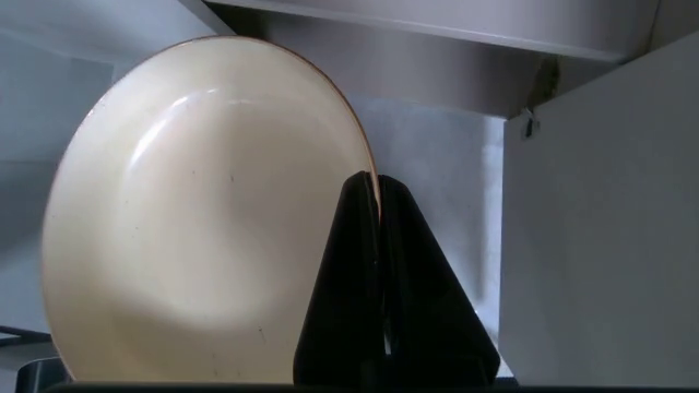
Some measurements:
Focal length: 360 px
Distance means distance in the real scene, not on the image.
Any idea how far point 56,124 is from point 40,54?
About 130 millimetres.

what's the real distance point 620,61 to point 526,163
roughly 223 millimetres

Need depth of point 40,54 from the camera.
640 millimetres.

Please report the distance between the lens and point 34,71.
That's 639 millimetres.

